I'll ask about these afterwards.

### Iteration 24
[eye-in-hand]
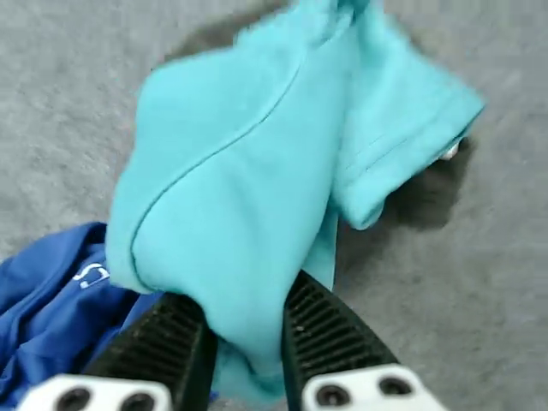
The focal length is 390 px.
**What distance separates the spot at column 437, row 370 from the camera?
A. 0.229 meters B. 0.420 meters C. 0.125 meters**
A

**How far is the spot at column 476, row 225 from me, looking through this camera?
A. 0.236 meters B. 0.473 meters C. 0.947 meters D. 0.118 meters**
A


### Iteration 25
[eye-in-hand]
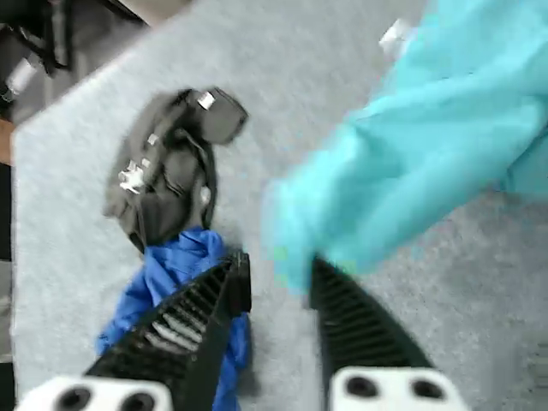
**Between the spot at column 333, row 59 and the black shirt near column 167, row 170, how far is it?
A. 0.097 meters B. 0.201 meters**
B

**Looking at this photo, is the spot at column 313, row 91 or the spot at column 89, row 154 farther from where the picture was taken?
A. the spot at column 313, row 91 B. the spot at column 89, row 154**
B

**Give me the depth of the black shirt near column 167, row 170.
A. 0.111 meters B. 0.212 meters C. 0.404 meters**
C

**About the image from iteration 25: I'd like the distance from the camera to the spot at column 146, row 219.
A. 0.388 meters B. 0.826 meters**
A


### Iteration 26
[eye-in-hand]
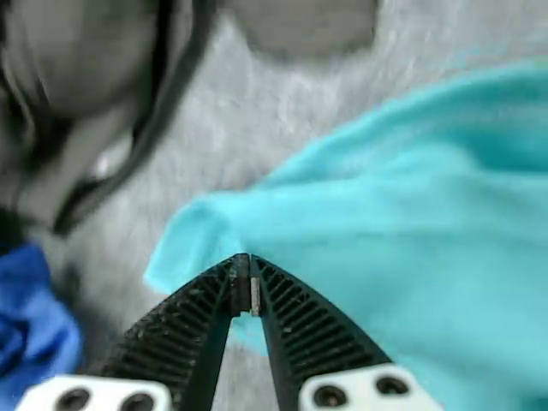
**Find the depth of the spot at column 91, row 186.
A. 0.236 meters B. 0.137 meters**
B

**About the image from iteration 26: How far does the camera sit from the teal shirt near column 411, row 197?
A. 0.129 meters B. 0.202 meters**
A

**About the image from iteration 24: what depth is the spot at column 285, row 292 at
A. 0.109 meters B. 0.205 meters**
A

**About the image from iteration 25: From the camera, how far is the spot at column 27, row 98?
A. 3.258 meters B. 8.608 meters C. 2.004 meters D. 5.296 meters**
C

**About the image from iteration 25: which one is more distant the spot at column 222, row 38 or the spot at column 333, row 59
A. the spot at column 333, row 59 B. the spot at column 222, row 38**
B

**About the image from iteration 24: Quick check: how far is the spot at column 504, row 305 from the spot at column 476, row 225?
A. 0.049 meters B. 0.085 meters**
A

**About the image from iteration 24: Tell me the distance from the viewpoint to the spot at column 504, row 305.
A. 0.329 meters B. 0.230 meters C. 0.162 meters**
B

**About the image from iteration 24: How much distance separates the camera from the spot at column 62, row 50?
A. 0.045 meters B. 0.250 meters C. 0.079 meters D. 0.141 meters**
B

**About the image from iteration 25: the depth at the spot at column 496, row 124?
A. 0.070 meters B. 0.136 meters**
B

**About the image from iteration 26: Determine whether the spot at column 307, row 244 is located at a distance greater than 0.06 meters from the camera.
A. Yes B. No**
A

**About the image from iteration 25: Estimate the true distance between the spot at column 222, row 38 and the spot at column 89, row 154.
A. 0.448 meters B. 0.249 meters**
B

